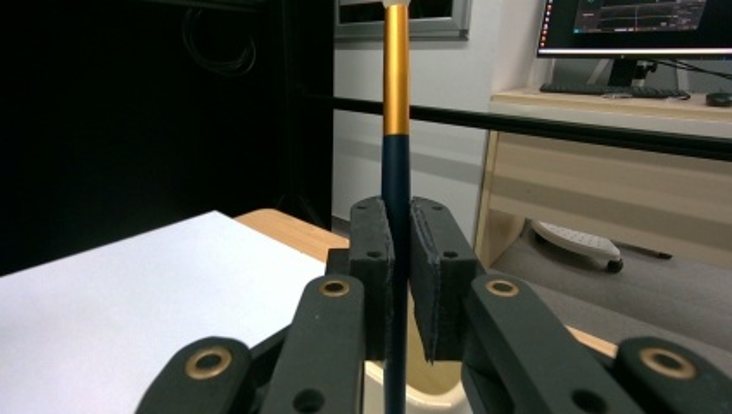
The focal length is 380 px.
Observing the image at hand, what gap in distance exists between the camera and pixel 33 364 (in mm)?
297

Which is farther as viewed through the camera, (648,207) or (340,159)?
(340,159)

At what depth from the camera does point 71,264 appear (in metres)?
0.437

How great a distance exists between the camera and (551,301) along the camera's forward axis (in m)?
1.384

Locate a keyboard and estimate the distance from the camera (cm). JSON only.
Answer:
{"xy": [643, 90], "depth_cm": 122.7}

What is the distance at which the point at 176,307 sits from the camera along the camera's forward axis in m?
0.367

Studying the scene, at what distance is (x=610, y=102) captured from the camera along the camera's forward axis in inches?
42.72

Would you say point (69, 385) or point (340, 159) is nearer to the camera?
point (69, 385)

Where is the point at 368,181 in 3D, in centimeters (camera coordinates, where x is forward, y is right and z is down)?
(171.7, 1.6, -11.4)

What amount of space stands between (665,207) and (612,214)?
133mm

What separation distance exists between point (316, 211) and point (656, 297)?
1408mm

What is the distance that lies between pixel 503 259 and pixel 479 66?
0.858m

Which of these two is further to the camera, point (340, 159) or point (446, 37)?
point (340, 159)

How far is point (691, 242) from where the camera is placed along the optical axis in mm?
1042

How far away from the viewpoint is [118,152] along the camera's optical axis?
115.2 cm

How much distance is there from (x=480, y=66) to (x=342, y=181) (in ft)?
2.775

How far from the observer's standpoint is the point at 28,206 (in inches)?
40.03

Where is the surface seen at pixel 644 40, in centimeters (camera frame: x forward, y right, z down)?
(125.7, 94.5, -56.3)
